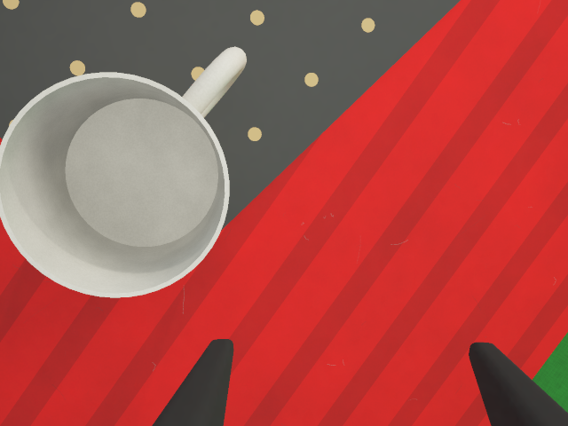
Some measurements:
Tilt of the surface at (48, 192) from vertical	1 deg
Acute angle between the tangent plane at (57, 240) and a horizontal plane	89 deg
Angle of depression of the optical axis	78 deg
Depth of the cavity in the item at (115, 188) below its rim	7.4 centimeters
